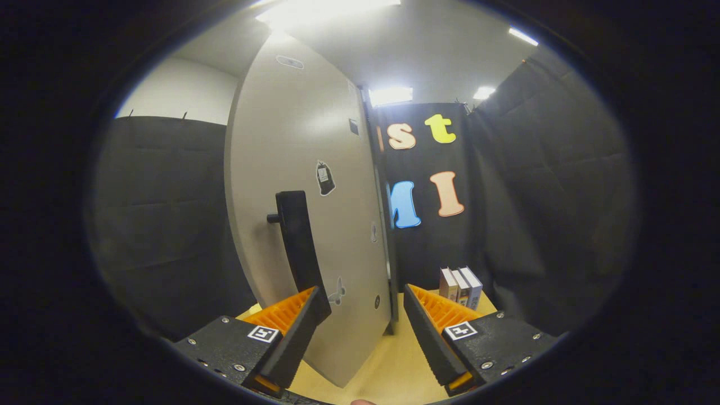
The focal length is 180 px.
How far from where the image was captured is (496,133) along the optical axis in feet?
2.228

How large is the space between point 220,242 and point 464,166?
153.8 centimetres

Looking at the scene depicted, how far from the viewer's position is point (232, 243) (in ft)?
3.211

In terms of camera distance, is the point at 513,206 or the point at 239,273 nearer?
the point at 513,206

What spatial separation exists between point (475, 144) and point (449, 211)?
47.7 cm

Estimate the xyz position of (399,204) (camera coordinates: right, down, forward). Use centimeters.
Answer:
(17.3, -3.1, 89.9)

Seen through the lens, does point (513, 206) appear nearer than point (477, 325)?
No

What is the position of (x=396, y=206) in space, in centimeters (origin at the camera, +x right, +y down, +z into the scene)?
(15.6, -1.8, 90.2)

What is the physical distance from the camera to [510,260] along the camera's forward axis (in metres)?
0.663

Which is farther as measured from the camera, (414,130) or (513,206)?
(414,130)

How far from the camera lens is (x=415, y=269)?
0.906 metres

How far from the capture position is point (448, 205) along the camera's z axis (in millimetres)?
873

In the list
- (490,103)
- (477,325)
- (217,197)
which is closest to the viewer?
(477,325)

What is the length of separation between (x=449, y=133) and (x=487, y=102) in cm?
34.1

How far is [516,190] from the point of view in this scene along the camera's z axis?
0.637 metres

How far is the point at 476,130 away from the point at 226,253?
1.753 metres

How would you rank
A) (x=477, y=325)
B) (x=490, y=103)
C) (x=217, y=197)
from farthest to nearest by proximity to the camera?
(x=217, y=197), (x=490, y=103), (x=477, y=325)

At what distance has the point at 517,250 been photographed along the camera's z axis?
2.084 feet

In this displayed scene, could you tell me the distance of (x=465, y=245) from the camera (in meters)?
0.866

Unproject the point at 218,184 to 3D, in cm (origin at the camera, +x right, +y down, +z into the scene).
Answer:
(-98.8, -19.5, 95.1)

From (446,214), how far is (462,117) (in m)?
0.660

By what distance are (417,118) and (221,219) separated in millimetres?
1387

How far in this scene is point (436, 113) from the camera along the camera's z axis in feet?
2.821
